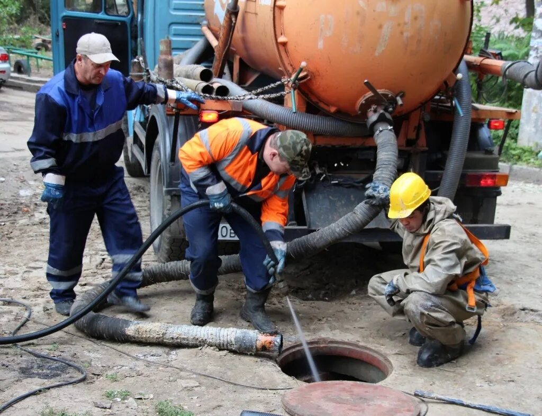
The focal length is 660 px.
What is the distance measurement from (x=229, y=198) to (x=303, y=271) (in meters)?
1.84

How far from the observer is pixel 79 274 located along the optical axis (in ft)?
14.4

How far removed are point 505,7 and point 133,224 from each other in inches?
552

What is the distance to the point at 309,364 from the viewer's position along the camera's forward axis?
4.18m

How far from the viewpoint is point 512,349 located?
397 centimetres

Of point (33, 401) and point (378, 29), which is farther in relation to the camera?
point (378, 29)

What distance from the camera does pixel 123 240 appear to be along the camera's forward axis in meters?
4.31

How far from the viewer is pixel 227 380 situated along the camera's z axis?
3.57 metres

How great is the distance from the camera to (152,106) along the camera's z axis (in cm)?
545

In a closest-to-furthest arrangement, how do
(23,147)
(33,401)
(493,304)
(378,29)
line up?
(33,401) < (378,29) < (493,304) < (23,147)

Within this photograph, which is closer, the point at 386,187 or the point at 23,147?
the point at 386,187

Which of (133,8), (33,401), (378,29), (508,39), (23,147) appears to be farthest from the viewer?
(508,39)

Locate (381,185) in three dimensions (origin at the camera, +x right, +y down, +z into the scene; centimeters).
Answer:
(65, -13, 391)

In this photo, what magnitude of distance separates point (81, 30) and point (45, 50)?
14833 mm

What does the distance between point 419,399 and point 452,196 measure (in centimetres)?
166

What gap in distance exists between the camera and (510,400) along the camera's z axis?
11.2 feet

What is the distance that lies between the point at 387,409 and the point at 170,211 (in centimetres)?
224

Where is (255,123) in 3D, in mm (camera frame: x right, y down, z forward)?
(-94, -511, 3984)

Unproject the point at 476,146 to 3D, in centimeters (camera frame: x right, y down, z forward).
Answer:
(159, -48, 511)

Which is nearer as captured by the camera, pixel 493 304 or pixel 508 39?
pixel 493 304

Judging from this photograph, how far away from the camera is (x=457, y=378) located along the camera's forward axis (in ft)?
12.1

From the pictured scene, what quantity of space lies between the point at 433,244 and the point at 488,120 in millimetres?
1990

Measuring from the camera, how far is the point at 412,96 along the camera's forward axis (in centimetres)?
418
